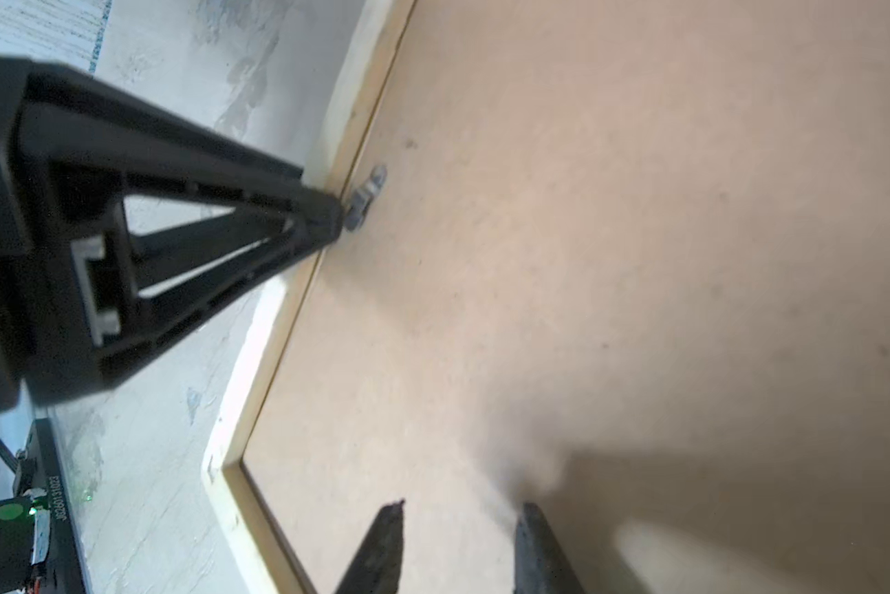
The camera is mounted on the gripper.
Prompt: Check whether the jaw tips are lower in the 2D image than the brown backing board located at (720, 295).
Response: yes

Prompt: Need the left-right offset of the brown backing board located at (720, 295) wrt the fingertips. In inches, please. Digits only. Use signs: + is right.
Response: 2.0

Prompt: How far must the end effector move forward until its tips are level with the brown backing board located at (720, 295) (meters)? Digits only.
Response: 0.014

